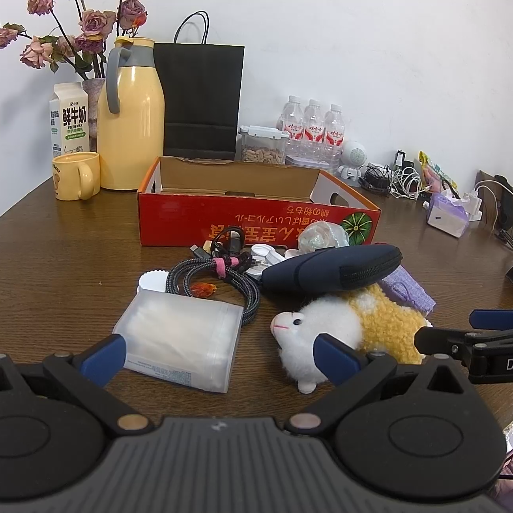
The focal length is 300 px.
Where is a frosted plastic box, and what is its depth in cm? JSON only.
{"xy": [179, 339], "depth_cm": 18.9}
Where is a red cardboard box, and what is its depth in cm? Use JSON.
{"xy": [188, 200], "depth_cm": 33.7}
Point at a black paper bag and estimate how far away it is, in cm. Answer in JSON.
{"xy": [201, 77], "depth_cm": 58.0}
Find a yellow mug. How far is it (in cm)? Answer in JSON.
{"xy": [76, 171], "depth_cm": 46.8}
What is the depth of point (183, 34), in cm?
60.0
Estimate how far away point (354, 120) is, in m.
0.756
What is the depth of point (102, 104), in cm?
47.3
